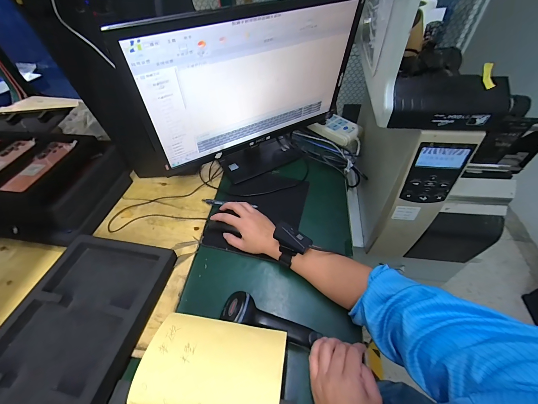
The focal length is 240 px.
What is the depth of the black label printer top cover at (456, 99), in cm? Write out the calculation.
Edge pixels: (393, 100), (510, 103)
True size ≈ 18.1 cm
Size in pixels = √((510 − 393)² + (103 − 100)²) = 117 px
Depth = focal length × true size / size in pixels = 240 × 18.1 / 117 = 37.1 cm
